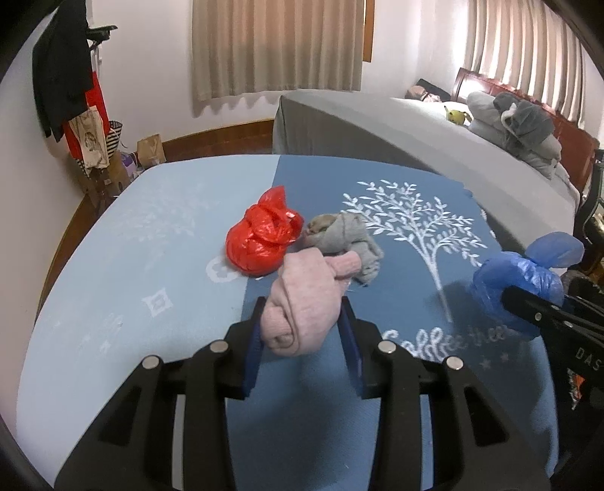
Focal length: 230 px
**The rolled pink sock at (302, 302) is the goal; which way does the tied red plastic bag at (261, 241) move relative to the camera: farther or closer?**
Closer.

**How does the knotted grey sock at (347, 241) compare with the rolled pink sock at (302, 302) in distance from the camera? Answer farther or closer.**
Farther.

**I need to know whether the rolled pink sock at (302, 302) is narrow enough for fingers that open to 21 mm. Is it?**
No.

